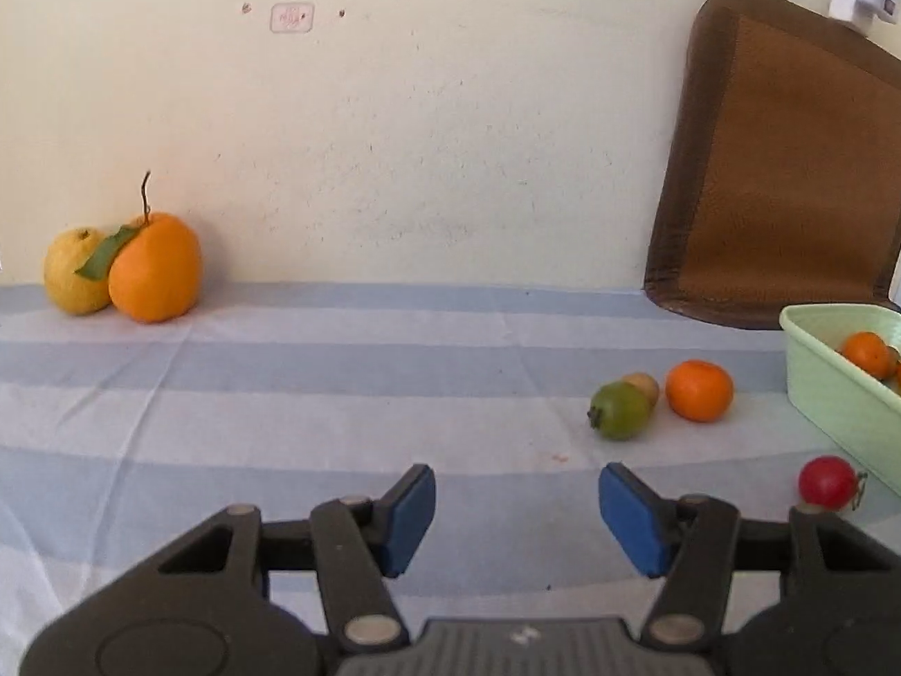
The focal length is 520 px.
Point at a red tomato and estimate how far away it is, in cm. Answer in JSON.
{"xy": [829, 484], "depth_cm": 20.5}
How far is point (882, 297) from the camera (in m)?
0.567
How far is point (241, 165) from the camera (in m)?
0.351
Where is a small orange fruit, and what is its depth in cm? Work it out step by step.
Position in the image: (698, 387)
Opposite edges: (692, 420), (705, 362)
Apparent size = √((705 − 692)² + (420 − 362)²) = 59 px
Actual size ≈ 3.3 cm
Distance from the camera = focal length × actual size ÷ apparent size = 520 × 3.3 ÷ 59 = 29.1 cm
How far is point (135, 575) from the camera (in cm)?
6.0
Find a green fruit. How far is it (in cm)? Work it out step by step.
Position in the image: (617, 409)
Opposite edges: (597, 391), (641, 431)
Apparent size = √((641 − 597)² + (431 − 391)²) = 59 px
Actual size ≈ 3.0 cm
Distance from the camera = focal length × actual size ÷ apparent size = 520 × 3.0 ÷ 59 = 26.4 cm
